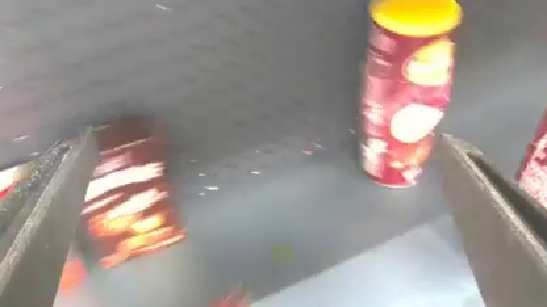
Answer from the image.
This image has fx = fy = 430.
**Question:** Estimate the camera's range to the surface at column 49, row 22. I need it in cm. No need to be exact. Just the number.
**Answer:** 20

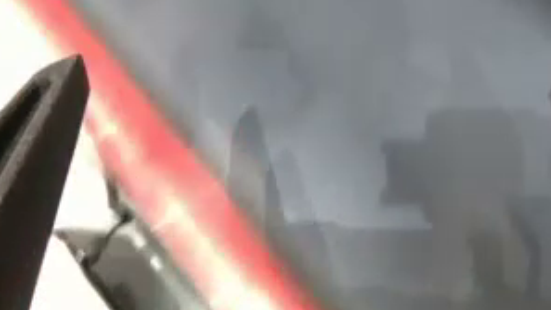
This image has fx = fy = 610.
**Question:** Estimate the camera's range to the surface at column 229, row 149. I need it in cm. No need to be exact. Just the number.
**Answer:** 24

